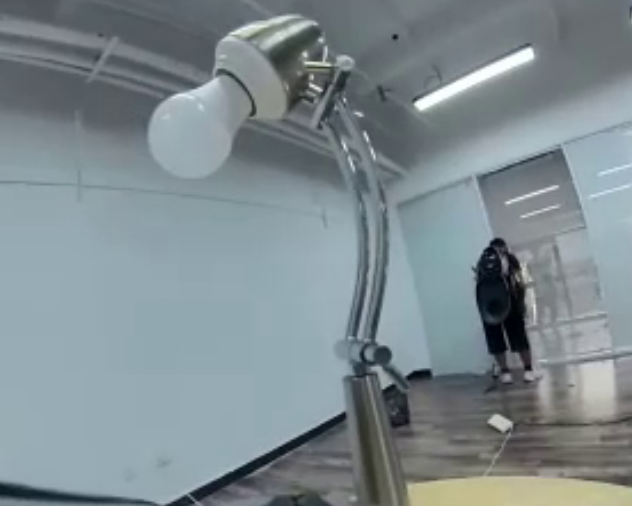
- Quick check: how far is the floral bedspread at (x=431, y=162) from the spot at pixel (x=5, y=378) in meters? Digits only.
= Can't see any floral bedspread.
